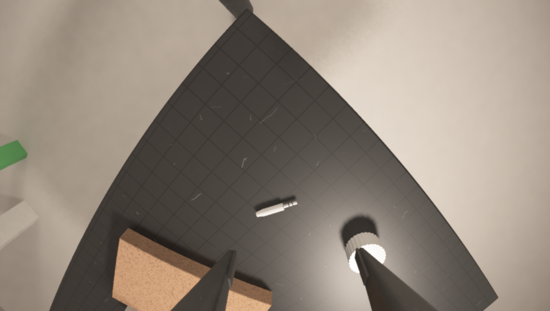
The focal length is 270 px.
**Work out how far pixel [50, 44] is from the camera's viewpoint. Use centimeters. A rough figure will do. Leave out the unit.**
109

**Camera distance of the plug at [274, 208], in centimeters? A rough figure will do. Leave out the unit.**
25

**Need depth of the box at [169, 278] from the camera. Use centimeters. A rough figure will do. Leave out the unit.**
27

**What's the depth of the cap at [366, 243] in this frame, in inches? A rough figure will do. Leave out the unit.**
10

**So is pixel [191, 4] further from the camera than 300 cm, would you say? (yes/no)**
No

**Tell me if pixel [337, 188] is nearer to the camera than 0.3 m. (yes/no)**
Yes

